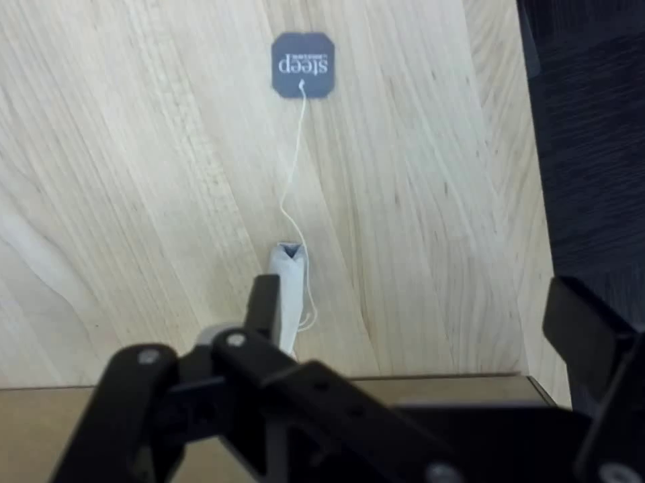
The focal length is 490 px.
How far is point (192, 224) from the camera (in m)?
0.242
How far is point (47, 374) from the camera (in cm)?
26.4
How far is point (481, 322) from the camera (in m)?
0.280
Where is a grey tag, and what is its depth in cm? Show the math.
Pixel: (303, 51)
Edge pixels: (271, 65), (334, 65)
Size in pixels = 334 - 271 = 63 px
Real size: about 2.8 cm
Depth = focal length * real size / size in pixels = 490 * 2.8 / 63 = 21.8 cm
